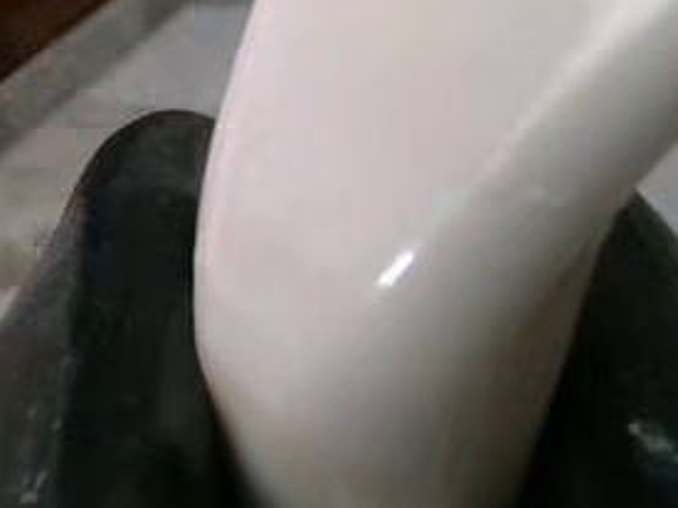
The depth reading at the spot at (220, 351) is 6.2 centimetres.
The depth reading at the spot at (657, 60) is 6.3 centimetres.
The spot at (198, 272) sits 6.3 centimetres from the camera.
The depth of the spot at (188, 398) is 6.2 centimetres.
